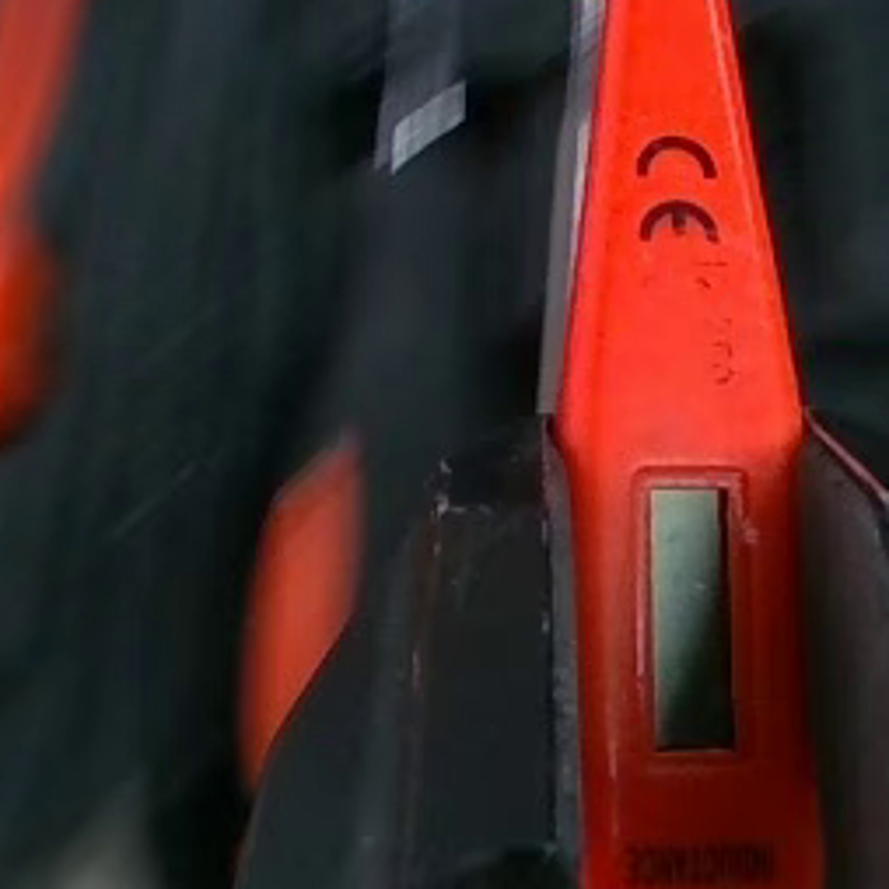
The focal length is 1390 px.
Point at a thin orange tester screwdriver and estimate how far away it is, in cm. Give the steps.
Location: (677, 407)
Edges: (557, 410), (798, 403)
Size in the image = sqrt((798 - 557)**2 + (410 - 403)**2) = 241 px
Real size ~ 1.5 cm
Distance from the camera = focal length * real size / size in the image = 1390 * 1.5 / 241 = 8.7 cm
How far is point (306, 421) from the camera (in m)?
0.150
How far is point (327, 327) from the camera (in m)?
0.154
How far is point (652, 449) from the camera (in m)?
0.087
